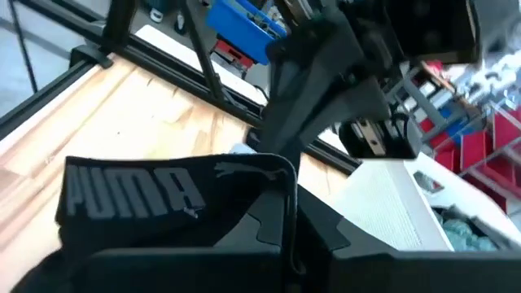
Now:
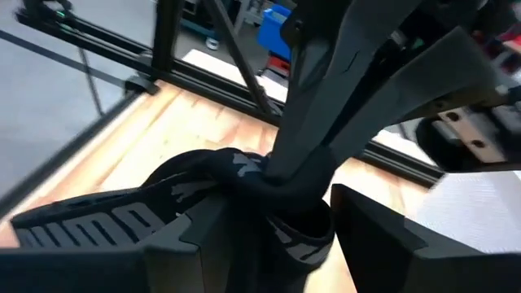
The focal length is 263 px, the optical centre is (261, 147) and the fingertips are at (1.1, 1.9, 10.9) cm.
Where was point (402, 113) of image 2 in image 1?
[339, 119]
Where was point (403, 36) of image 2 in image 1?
[347, 70]
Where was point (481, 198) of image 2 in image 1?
[382, 183]
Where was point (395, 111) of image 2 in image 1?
[336, 118]
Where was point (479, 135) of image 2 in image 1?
[374, 137]
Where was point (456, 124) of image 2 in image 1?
[363, 128]
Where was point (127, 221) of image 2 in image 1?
[165, 183]
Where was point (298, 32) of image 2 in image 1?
[279, 53]
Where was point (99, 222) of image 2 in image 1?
[138, 177]
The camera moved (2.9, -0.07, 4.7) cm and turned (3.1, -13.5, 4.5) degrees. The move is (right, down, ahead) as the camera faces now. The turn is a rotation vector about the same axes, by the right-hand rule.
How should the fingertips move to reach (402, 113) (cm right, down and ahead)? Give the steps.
In image 1: (339, 119)
Lens distortion: small
Without the rotation = (339, 119) rotated by (-3.1, 13.5, -4.5) degrees = (410, 122)
Disparity in y = 122 - 113 = 9 px, too small to triangulate
Estimated depth ≈ 9.4 cm
Right of the camera = (x - centre x) * depth / focal length = (402 - 261) * 9.4 / 263 = 5.0 cm
Down from the camera = (y - centre y) * depth / focal length = (113 - 147) * 9.4 / 263 = -1.2 cm
Offset = (right, down, depth) - fingertips = (5.0, -1.2, 9.4) - (1.1, 1.9, 10.9) = (3.9, -3.1, -1.5) cm
Between the fingers? no
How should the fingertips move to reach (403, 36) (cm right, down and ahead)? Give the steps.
In image 1: (347, 70)
Lens distortion: small
Without the rotation = (347, 70) rotated by (-3.1, 13.5, -4.5) degrees = (414, 68)
Disparity in y = 68 - 36 = 32 px
Pixels from centre = 68 - 147 = -79 px
Depth = (focal length * move down - pixels from centre * move ahead) / disparity = (263 * (-0.07) - (-79) * 4.7) / 32 = (-18.41 - (-371.3)) / 32 = 352.89 / 32 = 11.0 cm
Right of the camera = (x - centre x) * depth / focal length = (403 - 261) * 11.0 / 263 = 5.9 cm
Down from the camera = (y - centre y) * depth / focal length = (36 - 147) * 11.0 / 263 = -4.6 cm
Offset = (right, down, depth) - fingertips = (5.9, -4.6, 11.0) - (1.1, 1.9, 10.9) = (4.8, -6.5, 0.1) cm
Between the fingers? no
